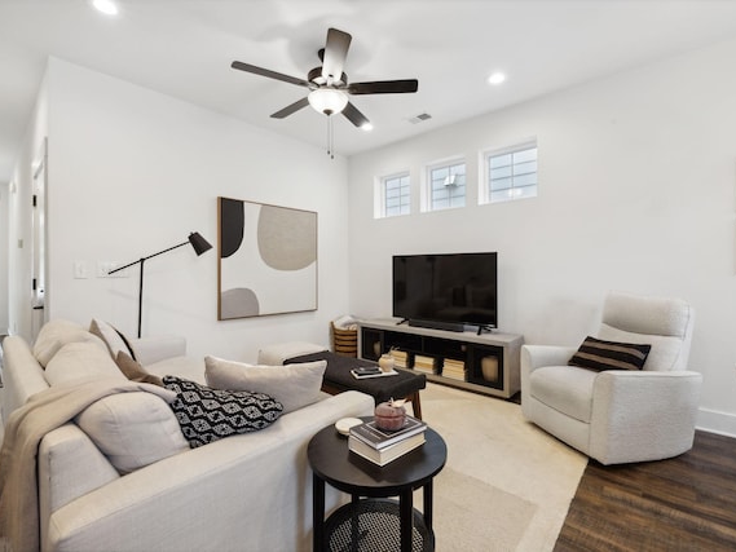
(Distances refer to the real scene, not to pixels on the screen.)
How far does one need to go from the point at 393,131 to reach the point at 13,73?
336cm

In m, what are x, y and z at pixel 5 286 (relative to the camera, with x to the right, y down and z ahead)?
(-6.24, 0.18, 6.50)

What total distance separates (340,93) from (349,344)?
2994 millimetres

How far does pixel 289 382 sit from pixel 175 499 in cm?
54

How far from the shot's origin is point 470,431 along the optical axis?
2656mm

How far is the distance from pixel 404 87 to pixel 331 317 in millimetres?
3198

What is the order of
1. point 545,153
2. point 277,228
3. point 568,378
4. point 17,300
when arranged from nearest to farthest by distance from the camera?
point 568,378 < point 545,153 < point 277,228 < point 17,300

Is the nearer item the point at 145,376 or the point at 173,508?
the point at 173,508

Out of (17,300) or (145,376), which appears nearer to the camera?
(145,376)

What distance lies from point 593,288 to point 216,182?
12.1 ft

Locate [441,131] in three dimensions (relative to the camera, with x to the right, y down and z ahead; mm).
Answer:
(850, -1652, 4104)

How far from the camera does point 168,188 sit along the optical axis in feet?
11.2

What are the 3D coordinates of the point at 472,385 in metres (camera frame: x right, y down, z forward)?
(1.02, 1.06, 3.47)

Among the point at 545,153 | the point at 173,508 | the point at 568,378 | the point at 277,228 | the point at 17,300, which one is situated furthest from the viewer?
the point at 17,300

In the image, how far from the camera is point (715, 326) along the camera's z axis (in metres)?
2.54

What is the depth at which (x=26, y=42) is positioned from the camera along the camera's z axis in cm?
261

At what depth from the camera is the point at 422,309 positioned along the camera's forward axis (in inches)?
159

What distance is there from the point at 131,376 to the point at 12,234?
6124 millimetres

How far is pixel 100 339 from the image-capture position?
213 cm

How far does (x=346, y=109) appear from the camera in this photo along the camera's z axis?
2812 millimetres

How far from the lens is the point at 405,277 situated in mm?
4233

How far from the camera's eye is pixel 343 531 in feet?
4.79
